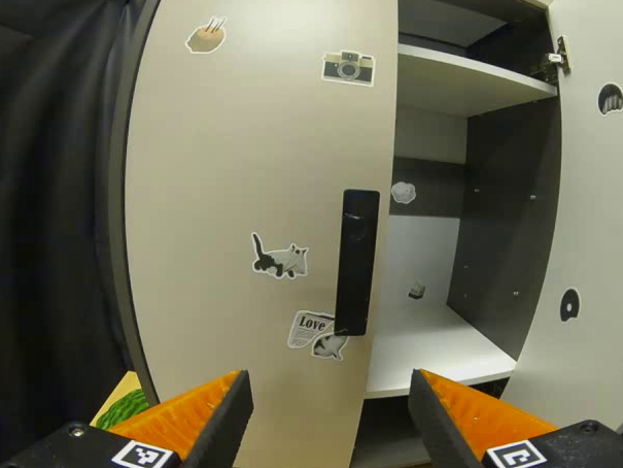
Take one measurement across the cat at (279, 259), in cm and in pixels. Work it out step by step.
Physical size ≈ 4.9 cm
Opposite edges: (256, 253), (306, 266)
Apparent size = √((306 − 256)² + (266 − 253)²) = 52 px
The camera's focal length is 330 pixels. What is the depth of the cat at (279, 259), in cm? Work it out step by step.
Distance = focal length × physical size / apparent size = 330 × 4.9 / 52 = 31.1 cm
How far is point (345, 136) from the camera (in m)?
0.284
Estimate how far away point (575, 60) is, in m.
0.278
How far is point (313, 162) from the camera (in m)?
0.285
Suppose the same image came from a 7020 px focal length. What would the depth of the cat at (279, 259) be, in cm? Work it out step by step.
Distance = focal length × physical size / apparent size = 7020 × 4.9 / 52 = 661.5 cm
